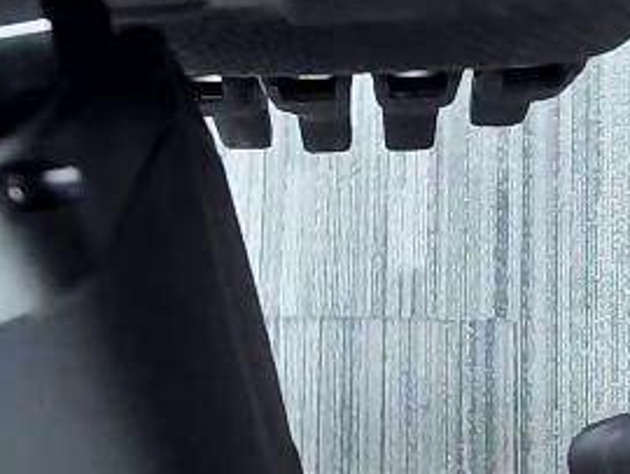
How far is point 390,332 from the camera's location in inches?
24.75

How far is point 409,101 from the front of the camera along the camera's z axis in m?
0.11

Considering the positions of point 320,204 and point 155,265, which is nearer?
point 155,265

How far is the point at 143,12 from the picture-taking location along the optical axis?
0.06 m

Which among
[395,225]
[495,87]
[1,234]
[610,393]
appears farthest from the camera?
[395,225]

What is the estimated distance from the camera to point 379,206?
0.64m

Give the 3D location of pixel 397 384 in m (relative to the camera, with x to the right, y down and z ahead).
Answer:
(0.074, 0.131, 0.622)

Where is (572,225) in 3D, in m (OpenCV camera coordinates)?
(0.214, -0.010, 0.578)

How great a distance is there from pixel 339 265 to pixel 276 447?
57.9cm

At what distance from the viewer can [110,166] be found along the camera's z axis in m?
0.06

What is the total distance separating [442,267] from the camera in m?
0.62

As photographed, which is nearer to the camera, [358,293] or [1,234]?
[1,234]

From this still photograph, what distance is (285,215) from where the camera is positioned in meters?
0.68

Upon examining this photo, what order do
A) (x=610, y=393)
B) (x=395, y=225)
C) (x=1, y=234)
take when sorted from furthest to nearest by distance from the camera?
(x=395, y=225) → (x=610, y=393) → (x=1, y=234)

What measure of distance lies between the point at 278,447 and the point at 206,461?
1.6cm

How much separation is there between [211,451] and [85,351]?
0.053 ft

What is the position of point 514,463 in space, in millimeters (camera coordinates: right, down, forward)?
(167, 189, 578)

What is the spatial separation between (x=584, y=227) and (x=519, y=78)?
504mm

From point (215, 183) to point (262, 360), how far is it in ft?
0.07

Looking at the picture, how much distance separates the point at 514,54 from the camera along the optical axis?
77 millimetres

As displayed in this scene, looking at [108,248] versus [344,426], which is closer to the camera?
[108,248]

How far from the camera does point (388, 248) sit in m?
0.64

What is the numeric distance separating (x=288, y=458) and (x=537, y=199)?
54.9 centimetres
